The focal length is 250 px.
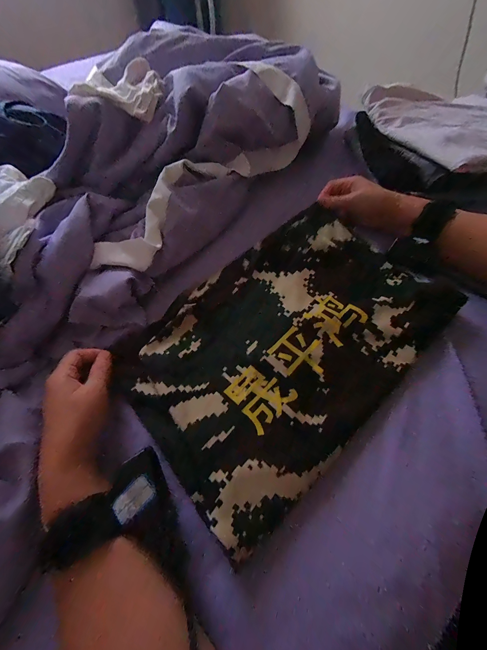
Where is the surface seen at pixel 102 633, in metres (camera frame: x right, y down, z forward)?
(-0.121, 0.266, 0.217)

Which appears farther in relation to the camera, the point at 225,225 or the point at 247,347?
the point at 225,225

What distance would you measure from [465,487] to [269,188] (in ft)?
1.57

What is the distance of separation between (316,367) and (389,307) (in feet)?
0.41

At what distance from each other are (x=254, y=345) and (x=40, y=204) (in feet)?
1.17

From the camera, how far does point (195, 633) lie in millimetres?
194

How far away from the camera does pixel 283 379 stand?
0.29 m

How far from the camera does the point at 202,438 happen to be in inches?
10.22

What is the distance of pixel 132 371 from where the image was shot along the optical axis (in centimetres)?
29.5

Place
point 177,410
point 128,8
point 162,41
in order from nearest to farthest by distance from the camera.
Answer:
point 177,410
point 162,41
point 128,8

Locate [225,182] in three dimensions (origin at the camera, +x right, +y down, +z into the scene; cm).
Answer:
(-2.9, -23.3, 41.2)

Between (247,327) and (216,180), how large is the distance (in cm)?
25.4

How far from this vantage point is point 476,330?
0.995 ft

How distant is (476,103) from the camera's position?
463mm

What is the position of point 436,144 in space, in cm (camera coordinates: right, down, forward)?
(30.4, -28.5, 39.8)

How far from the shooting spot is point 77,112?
34.5 cm

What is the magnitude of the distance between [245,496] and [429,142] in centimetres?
56.6

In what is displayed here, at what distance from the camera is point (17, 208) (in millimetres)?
333

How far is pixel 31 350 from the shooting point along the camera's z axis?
0.30 meters

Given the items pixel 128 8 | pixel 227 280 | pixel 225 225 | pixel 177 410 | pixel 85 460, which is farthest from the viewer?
pixel 128 8

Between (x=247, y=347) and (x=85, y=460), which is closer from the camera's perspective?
(x=85, y=460)

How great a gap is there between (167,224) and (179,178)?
72 mm

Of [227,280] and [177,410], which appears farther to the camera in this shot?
[227,280]
